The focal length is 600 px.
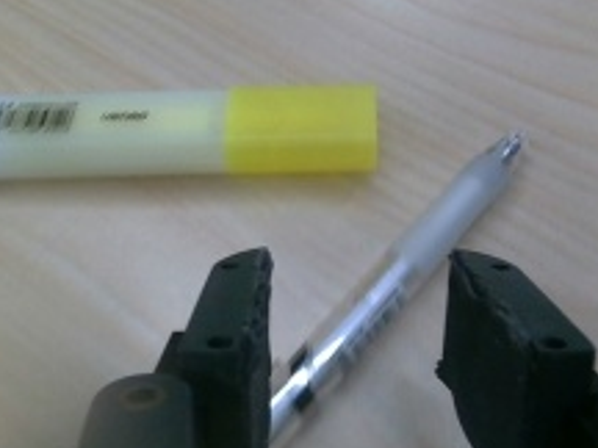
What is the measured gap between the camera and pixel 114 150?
6.35 inches

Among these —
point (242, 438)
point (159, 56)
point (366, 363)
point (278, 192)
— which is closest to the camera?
point (242, 438)

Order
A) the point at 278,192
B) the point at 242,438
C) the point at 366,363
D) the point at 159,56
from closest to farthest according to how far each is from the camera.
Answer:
1. the point at 242,438
2. the point at 366,363
3. the point at 278,192
4. the point at 159,56

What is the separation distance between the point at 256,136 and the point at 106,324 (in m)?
0.06

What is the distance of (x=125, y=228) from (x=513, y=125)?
0.11m

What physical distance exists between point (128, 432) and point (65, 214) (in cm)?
11.9

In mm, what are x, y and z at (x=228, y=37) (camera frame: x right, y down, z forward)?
(-23, -61, 202)

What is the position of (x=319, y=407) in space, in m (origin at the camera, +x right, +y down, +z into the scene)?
(0.005, 0.041, 0.133)

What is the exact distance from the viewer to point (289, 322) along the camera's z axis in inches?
5.72

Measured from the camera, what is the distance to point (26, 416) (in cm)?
13.6

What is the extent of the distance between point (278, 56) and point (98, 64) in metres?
0.06

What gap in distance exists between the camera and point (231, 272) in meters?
0.09

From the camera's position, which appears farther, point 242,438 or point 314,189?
point 314,189

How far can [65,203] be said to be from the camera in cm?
16.9

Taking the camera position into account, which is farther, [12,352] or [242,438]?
[12,352]

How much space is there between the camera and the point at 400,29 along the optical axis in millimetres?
199

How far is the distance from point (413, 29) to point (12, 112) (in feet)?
0.41

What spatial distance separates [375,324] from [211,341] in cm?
7.1

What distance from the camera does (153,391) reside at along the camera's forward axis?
6.8cm

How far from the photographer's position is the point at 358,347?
0.13m

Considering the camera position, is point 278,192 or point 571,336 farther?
point 278,192

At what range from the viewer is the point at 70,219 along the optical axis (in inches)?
6.52

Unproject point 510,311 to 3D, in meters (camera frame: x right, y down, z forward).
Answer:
(0.028, 0.012, 0.079)
